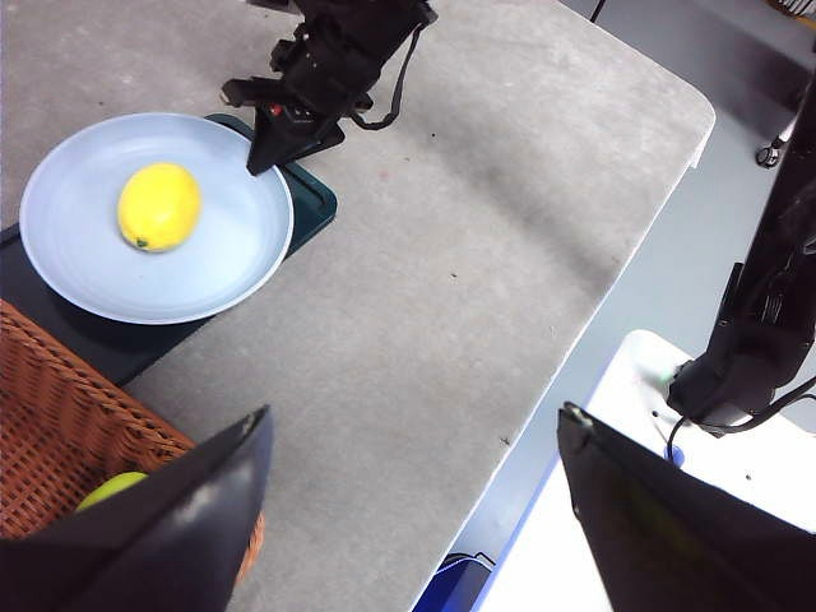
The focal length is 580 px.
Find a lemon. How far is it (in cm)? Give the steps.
Position in the image: (160, 205)
Edge pixels: (159, 163), (159, 251)
Apparent span = 251 − 163 = 88 px
True span ≈ 7.1 cm
Depth = focal length × true span ÷ apparent span = 580 × 7.1 ÷ 88 = 46.8 cm
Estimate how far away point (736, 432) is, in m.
0.48
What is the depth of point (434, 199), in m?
0.59
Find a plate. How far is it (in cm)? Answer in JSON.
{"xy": [77, 268], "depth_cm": 44.8}
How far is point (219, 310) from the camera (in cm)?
45.2
